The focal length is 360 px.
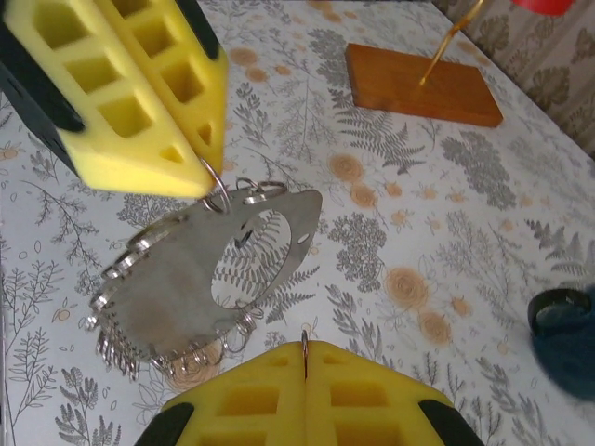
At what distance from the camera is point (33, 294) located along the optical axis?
26.5cm

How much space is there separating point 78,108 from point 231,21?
0.510 m

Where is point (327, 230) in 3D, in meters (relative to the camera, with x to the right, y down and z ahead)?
(0.026, 0.008, 0.351)

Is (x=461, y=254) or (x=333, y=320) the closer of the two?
(x=333, y=320)

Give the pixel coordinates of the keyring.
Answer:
(176, 288)

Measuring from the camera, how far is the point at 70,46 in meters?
0.084

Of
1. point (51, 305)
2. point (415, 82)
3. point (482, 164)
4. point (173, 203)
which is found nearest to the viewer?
point (51, 305)

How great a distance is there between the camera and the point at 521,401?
296 millimetres

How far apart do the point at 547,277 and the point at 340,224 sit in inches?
8.92

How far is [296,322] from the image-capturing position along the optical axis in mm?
294

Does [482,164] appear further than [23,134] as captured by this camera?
Yes

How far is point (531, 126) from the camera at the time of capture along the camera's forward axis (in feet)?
1.740

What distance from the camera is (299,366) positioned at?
76mm

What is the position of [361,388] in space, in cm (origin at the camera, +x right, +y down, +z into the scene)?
(1.2, 3.3, 7.1)

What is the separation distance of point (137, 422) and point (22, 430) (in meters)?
0.065

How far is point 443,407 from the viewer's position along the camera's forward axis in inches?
2.39

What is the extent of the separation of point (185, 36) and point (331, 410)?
100mm

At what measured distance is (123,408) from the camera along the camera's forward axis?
0.778ft
